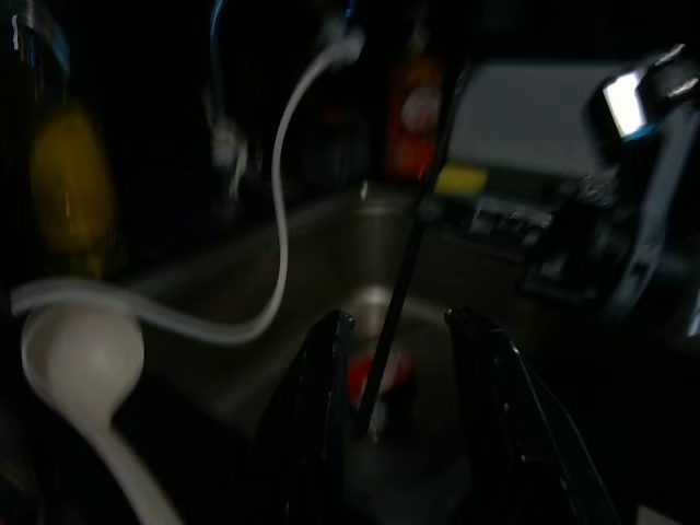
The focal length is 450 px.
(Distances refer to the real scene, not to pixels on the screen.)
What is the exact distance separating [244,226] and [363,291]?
0.805 feet

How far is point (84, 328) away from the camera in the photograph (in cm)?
29.3

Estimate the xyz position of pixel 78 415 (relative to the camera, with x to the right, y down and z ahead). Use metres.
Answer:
(-0.167, 0.094, 0.263)

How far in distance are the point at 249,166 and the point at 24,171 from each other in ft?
0.767

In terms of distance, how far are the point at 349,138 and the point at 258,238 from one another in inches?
10.17

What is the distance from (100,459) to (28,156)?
0.971ft

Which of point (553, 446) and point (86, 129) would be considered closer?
point (553, 446)

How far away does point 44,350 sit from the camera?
27.6cm

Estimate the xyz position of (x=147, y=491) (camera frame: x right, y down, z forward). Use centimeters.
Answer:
(-10.7, 11.9, 22.3)

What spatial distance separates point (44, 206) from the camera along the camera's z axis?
0.412m

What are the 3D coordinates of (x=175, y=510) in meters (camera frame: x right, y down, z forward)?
(-0.091, 0.128, 0.222)

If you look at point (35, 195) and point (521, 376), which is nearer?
point (521, 376)

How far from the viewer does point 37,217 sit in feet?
1.350

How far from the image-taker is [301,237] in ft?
2.077

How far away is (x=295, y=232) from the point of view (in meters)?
0.625

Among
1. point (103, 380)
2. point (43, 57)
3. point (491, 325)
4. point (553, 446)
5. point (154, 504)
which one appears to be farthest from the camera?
point (43, 57)

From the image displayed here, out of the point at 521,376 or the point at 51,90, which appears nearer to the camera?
the point at 521,376

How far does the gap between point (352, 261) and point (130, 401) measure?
0.460 meters

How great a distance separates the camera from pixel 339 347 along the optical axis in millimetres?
93

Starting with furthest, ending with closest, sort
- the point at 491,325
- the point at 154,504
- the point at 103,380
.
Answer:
1. the point at 103,380
2. the point at 154,504
3. the point at 491,325

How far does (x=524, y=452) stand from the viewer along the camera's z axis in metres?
0.065

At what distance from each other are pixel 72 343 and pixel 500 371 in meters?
0.300

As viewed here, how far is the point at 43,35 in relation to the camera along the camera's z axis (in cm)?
37.1
